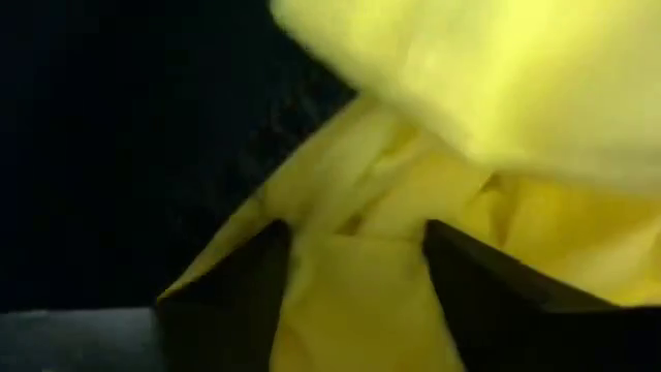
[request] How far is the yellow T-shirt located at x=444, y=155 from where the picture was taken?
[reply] About 3.9 in
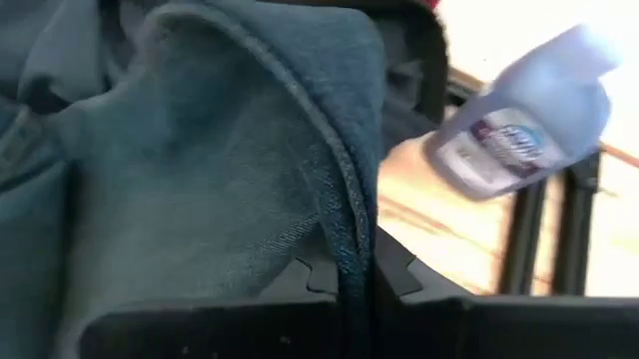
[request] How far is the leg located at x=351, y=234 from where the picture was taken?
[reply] About 3.4 in
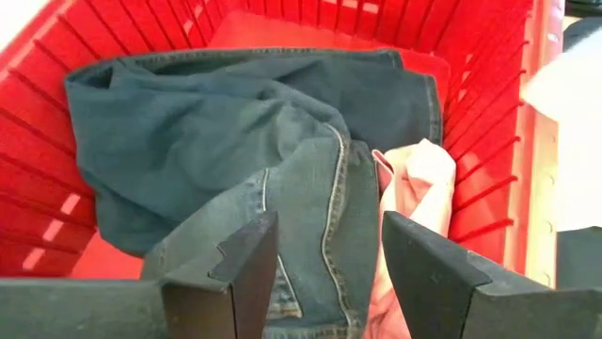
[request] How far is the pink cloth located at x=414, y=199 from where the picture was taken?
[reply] About 12.2 in
